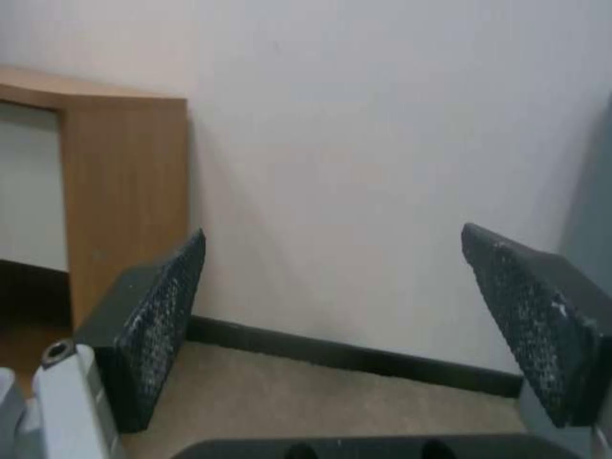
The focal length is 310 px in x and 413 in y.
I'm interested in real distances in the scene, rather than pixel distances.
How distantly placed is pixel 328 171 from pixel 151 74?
0.389 m

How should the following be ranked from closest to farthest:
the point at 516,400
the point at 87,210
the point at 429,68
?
the point at 87,210
the point at 429,68
the point at 516,400

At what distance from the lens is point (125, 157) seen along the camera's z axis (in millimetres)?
466

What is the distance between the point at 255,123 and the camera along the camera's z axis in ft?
2.074

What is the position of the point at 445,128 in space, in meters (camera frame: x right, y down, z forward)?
(0.285, -0.153, 0.626)

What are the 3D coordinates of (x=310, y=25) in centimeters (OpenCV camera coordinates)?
(0.7, -28.9, 58.2)

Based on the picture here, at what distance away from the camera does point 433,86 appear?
1.991ft

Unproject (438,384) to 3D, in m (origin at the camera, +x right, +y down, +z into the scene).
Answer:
(0.342, 0.303, 0.792)

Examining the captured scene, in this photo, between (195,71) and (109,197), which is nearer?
(109,197)

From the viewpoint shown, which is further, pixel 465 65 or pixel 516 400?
pixel 516 400

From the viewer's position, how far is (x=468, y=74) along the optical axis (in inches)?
23.82

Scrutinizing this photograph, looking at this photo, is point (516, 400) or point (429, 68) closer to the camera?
point (429, 68)

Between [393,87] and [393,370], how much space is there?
0.517m

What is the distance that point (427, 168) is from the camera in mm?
654

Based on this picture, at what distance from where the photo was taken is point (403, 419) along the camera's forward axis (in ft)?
2.307

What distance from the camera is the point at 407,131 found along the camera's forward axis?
63.0 centimetres

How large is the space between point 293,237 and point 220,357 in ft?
0.986

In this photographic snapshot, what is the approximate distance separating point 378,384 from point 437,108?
51.3 cm

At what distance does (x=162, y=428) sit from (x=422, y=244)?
609 mm

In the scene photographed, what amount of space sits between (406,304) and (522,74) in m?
0.428

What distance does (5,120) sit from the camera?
13.69 inches

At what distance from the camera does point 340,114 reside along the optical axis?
0.629 m

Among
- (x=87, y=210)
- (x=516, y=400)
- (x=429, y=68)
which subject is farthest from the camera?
(x=516, y=400)
